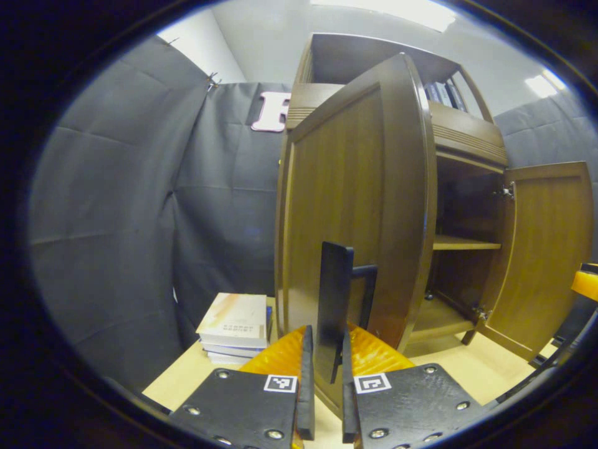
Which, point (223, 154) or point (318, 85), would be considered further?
point (223, 154)

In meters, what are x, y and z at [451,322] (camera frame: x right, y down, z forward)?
(0.453, 0.345, 0.403)

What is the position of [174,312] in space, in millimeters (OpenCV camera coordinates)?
(-596, 451, 713)

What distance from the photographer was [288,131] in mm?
368

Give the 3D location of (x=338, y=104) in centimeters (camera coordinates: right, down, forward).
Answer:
(4.5, -17.4, 20.8)

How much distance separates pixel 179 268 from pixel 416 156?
101.7cm

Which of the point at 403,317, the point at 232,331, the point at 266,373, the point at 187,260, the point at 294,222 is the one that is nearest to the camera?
the point at 266,373

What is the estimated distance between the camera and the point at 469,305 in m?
0.42

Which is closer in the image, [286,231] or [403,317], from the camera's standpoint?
[403,317]

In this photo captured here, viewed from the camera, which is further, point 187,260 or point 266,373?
point 187,260

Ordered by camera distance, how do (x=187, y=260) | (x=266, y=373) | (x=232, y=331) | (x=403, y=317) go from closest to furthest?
(x=266, y=373) < (x=403, y=317) < (x=232, y=331) < (x=187, y=260)

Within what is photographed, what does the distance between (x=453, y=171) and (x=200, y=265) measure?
110.6 centimetres

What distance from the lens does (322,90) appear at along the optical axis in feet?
1.17

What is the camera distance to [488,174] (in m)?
0.38

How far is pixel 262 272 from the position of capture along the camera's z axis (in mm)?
926

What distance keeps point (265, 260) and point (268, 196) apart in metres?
0.35

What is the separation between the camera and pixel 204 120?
35.24 inches

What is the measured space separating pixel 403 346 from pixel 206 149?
43.38 inches

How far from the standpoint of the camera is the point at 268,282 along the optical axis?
3.058 feet

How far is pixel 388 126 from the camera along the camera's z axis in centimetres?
13.3

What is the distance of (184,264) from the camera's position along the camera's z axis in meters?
0.84

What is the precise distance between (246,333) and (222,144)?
37.57 inches

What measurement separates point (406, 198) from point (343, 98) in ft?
0.59
